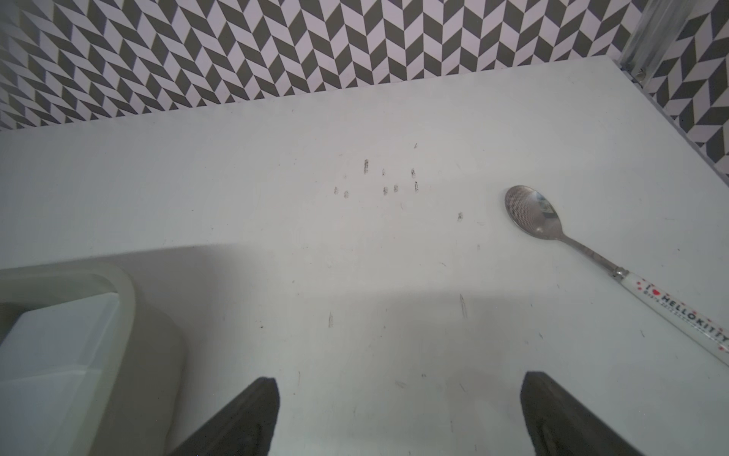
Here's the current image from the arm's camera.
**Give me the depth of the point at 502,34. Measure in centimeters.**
34.4 centimetres.

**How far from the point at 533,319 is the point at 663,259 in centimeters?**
10.9 centimetres.

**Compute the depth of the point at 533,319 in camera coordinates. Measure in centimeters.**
17.2 centimetres.

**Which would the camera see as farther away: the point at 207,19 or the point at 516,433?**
The point at 207,19.

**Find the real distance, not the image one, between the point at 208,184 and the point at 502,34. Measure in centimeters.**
41.6 centimetres.

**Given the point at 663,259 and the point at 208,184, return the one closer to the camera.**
The point at 663,259.

